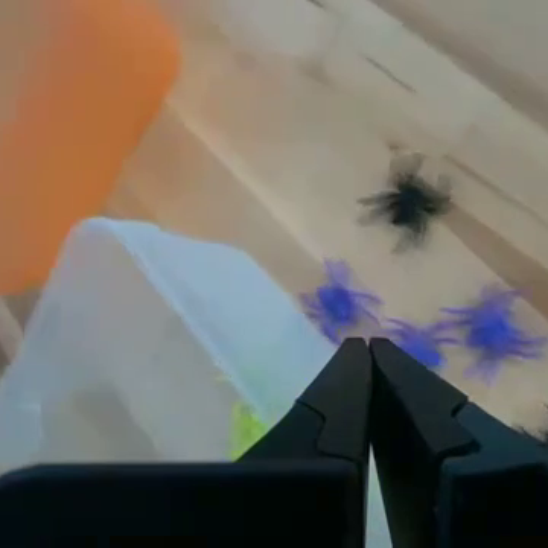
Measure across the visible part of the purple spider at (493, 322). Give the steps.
Real size ~ 2.2 cm
Edges: (479, 295), (511, 356)
Size in pixels = sqrt((511 - 479)**2 + (356 - 295)**2) = 69 px
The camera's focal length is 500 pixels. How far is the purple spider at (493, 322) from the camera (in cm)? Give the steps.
Depth = focal length * real size / size in pixels = 500 * 2.2 / 69 = 15.9 cm
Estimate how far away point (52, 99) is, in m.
0.203
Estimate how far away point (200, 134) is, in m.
0.225
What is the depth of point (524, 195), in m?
0.157
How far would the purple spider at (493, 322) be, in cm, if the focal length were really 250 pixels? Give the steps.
Depth = focal length * real size / size in pixels = 250 * 2.2 / 69 = 8.0 cm
